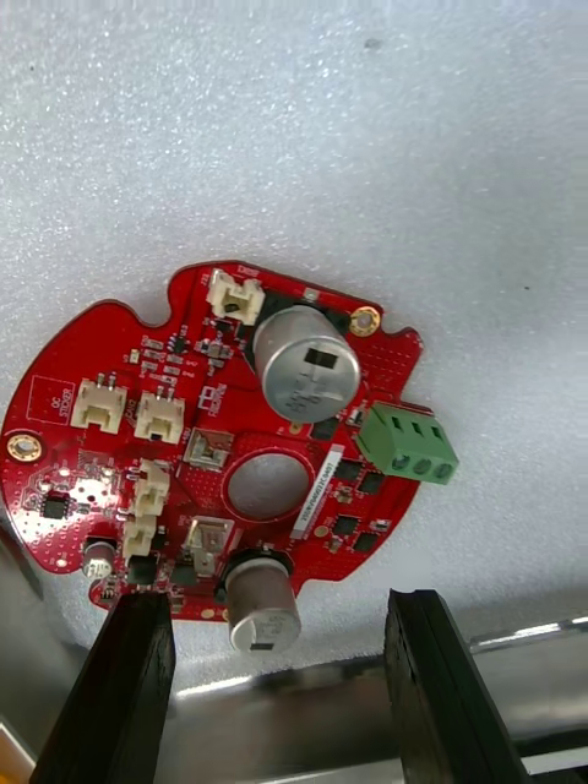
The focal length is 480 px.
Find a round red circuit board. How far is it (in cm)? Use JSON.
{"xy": [109, 354], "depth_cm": 8.6}
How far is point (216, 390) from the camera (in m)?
0.093
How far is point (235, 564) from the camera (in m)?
0.113
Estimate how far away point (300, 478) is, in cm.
10.9
